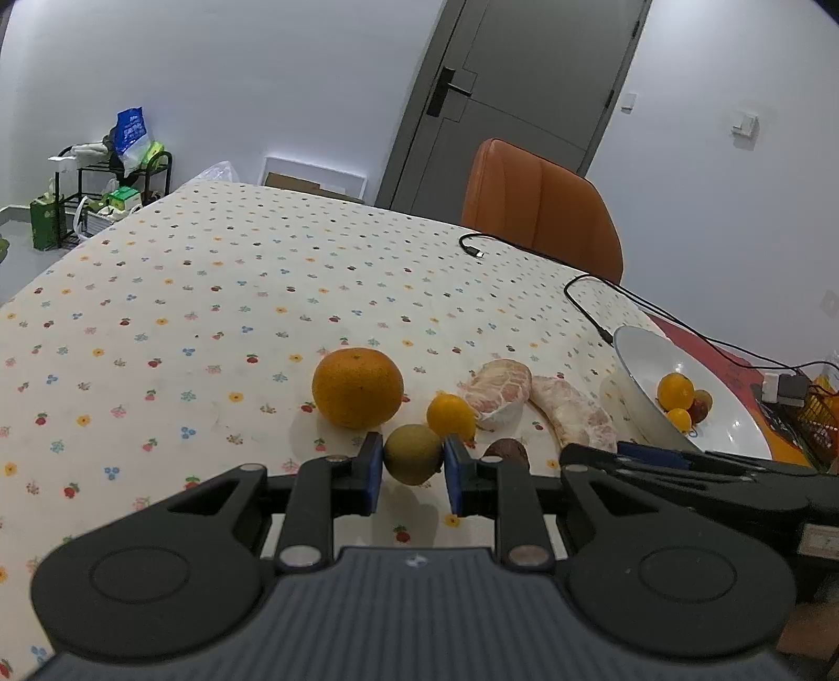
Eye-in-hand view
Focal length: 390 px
Prompt: So the gripper opens to 2.6cm. Is the big orange at column 357, row 388 narrow enough for it? Yes or no?
Response: No

Prompt: If the small green-brown fruit at column 412, row 452 marks the destination, how far should the big orange at column 357, row 388 travel left/right, up/down and forward/back as the camera sees it? Give it in cm.
Response: right 2.5, down 2.1 and back 3.3

